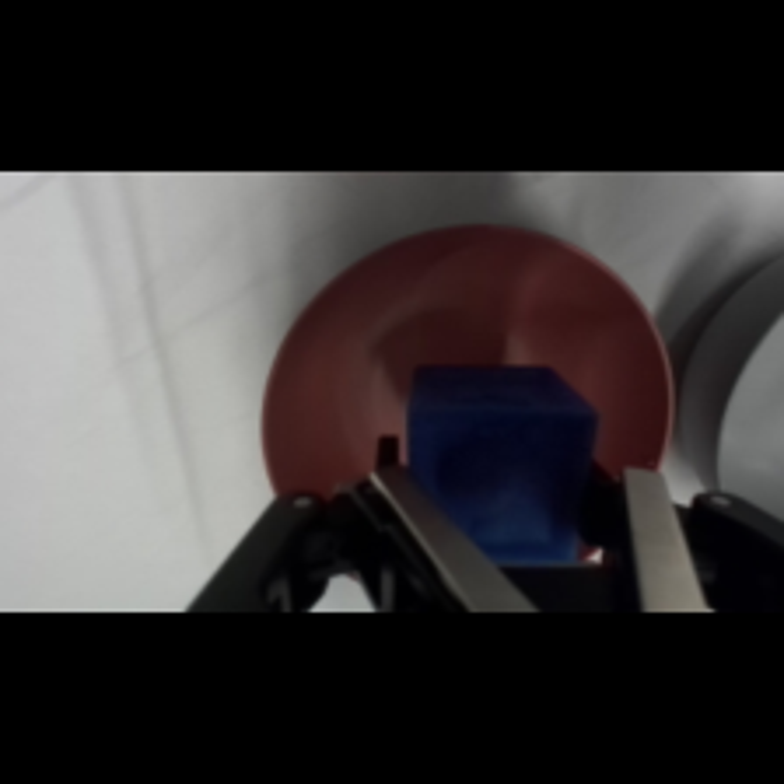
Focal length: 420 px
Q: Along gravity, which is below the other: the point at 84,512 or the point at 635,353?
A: The point at 84,512.
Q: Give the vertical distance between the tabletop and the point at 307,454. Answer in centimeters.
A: Roughly 3.8 cm.
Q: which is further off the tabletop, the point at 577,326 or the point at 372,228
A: The point at 577,326.
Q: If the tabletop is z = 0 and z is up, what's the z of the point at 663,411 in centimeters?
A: Roughly 5.8 cm.
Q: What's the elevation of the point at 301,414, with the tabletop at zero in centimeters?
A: Roughly 3.7 cm.
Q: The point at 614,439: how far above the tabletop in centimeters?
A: Roughly 3.9 cm.
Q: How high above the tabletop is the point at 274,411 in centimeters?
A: Roughly 5.4 cm.
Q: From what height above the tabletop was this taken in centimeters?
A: Roughly 22.2 cm.
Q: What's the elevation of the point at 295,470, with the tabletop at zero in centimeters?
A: Roughly 4.7 cm.
